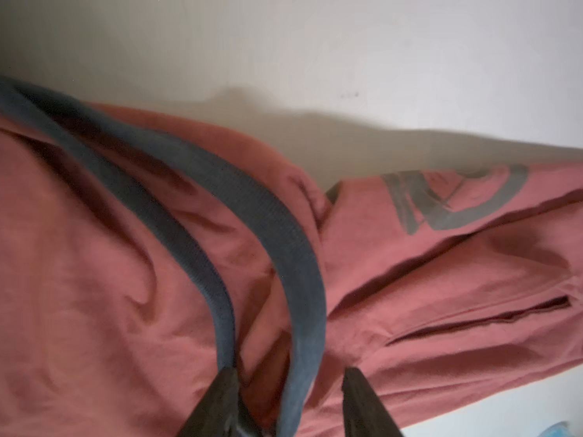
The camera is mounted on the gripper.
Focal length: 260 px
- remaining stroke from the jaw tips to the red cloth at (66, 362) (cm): 2.9
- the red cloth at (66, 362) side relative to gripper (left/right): left
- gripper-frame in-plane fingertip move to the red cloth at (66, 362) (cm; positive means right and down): [-11.0, 2.4]
